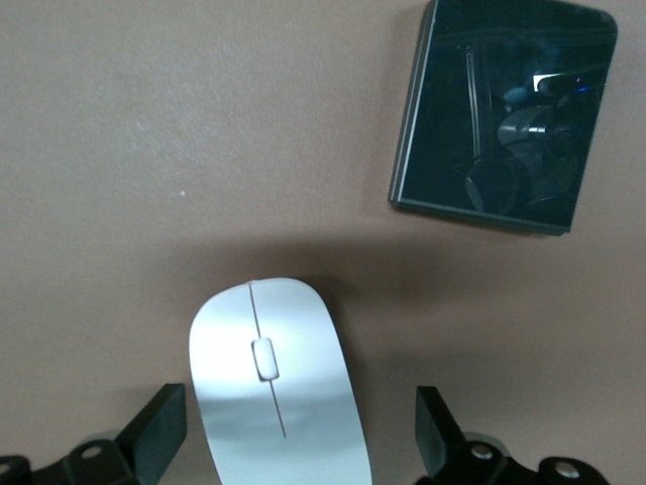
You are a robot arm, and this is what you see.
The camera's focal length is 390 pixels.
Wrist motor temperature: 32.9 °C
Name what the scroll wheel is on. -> The white mouse
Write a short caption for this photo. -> A white computer mouse sits between two black gripper fingers, near a dark glossy object.
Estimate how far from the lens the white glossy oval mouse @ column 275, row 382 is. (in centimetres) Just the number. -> 14.6
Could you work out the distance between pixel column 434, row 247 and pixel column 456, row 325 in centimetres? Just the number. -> 3.7
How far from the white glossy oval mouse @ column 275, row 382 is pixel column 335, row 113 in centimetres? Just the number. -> 10.6
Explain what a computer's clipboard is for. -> It temporarily holds copied or cut data so that it can be pasted elsewhere.
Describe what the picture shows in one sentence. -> A robot gripper's two black fingers are seen over a plain beige-brown surface holding a white mouse with a scroll wheel and a dark, reflective, flat-sided object.
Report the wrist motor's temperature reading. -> The wrist motor temperature is 32.9 °C.
